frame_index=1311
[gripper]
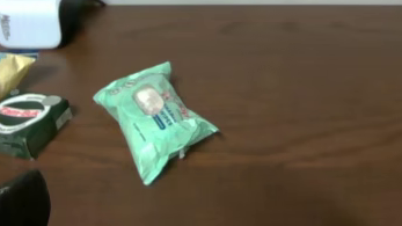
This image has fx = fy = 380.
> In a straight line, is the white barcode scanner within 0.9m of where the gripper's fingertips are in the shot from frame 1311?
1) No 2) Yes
2
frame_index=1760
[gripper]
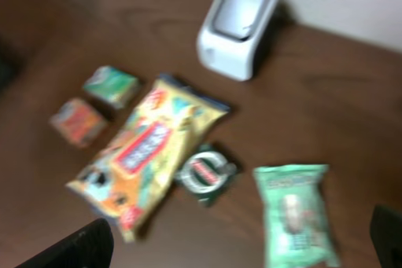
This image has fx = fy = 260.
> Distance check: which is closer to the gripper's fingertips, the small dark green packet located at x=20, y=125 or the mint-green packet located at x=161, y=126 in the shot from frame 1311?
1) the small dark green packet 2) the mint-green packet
2
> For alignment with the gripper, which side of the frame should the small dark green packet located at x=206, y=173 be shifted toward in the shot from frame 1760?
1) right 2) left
1
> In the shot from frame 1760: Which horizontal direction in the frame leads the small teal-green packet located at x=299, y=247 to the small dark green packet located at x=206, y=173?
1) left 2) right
1
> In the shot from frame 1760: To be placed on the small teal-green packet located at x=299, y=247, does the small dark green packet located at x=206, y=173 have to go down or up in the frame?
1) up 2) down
2
